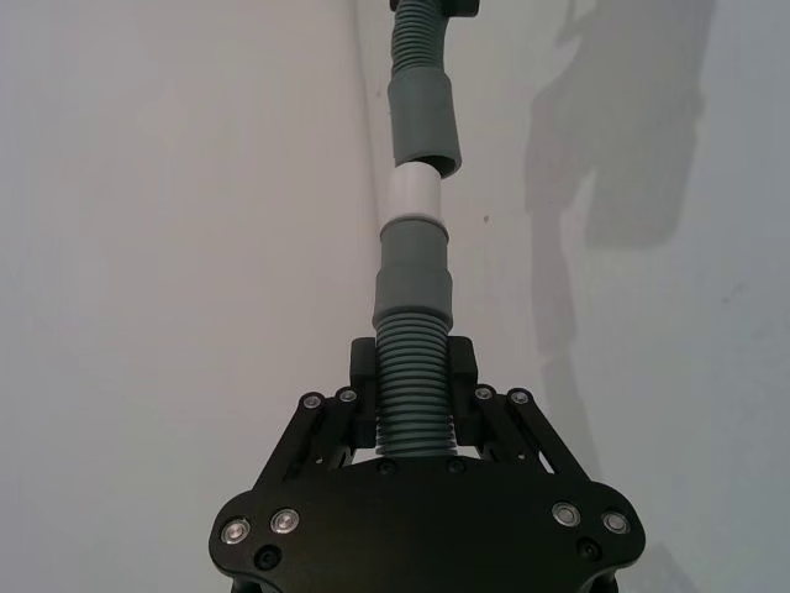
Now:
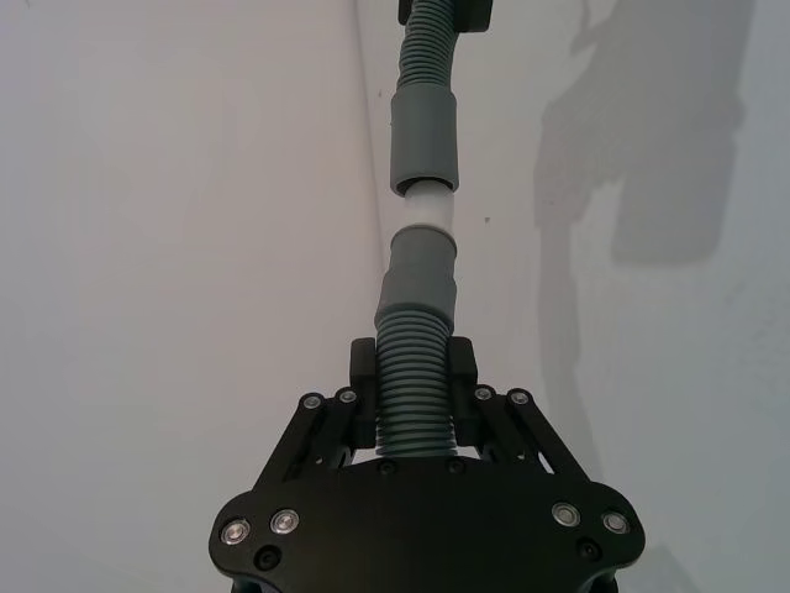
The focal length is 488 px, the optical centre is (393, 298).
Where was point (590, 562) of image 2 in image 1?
on the gripper
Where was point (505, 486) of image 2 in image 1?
on the gripper
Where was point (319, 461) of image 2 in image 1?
on the gripper
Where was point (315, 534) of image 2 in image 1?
on the gripper
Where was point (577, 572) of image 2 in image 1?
on the gripper
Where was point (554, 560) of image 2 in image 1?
on the gripper
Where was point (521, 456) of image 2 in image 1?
on the gripper
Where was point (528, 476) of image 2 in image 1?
on the gripper
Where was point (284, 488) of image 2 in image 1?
on the gripper
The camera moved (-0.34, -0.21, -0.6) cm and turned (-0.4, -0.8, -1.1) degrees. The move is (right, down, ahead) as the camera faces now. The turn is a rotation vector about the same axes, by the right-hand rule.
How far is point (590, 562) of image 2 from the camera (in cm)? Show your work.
Match in image 1: it moves with the camera, so can't triangulate
Depth ≈ 9.0 cm
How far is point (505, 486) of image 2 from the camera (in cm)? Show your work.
Match in image 1: it moves with the camera, so can't triangulate
Depth ≈ 10.4 cm
